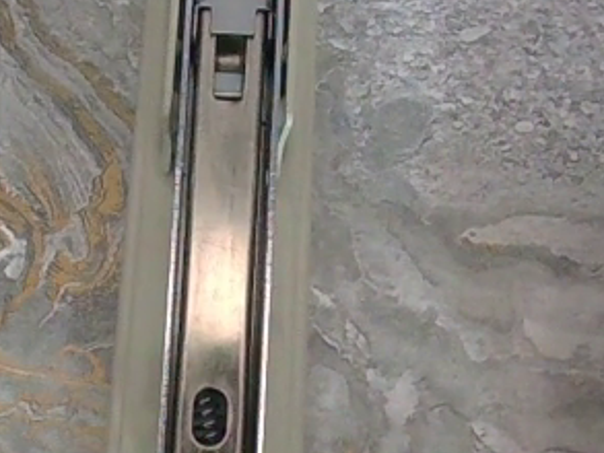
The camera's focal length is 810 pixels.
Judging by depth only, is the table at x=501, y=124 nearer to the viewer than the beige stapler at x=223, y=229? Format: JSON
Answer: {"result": false}
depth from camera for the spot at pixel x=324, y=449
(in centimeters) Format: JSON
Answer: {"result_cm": 14.8}
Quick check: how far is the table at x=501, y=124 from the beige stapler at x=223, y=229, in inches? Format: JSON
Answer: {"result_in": 2.6}
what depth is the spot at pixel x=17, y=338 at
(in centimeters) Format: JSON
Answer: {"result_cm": 14.5}
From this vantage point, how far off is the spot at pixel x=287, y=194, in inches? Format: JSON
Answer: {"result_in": 5.3}
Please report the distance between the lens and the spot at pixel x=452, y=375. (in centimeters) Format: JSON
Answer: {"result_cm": 15.3}
